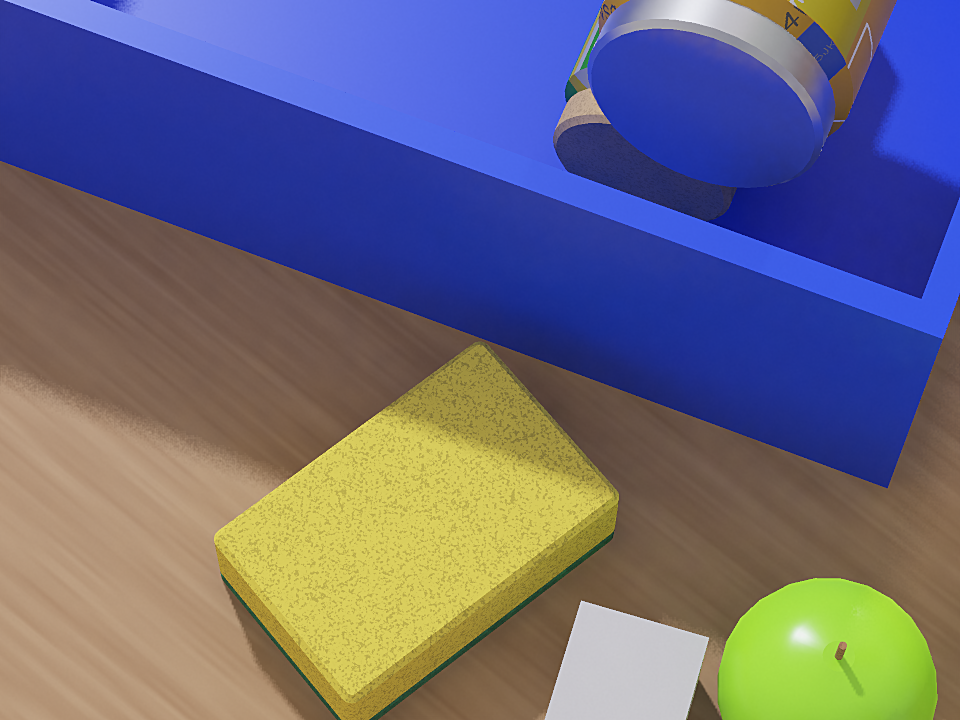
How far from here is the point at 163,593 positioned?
0.976 m

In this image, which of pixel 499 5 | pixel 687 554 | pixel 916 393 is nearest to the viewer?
pixel 916 393

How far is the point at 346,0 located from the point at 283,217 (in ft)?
0.360

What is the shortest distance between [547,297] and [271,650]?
0.143 metres

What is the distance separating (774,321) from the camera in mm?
916

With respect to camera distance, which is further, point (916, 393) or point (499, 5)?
point (499, 5)

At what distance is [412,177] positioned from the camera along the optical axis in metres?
0.925

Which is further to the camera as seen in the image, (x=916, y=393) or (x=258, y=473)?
(x=258, y=473)

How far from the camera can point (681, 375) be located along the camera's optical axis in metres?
0.977

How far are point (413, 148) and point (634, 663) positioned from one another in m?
0.171

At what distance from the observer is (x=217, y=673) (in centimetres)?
96.5

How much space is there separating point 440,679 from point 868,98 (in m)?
0.256

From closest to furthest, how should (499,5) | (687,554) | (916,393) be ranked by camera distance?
(916,393)
(687,554)
(499,5)

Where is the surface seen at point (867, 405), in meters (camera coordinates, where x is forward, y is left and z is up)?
(0.943, -0.121, -0.014)

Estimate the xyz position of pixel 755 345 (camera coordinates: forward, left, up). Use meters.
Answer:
(0.936, -0.085, 0.004)

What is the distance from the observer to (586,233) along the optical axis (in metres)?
0.913

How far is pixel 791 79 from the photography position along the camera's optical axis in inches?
34.79

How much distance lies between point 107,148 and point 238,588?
0.502ft

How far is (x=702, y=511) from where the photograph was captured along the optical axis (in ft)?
3.246

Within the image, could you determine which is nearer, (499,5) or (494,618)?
(494,618)

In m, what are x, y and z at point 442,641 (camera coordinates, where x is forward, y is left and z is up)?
(0.939, 0.012, -0.087)

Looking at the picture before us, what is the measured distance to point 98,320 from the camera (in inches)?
39.94

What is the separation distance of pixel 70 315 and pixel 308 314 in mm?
80
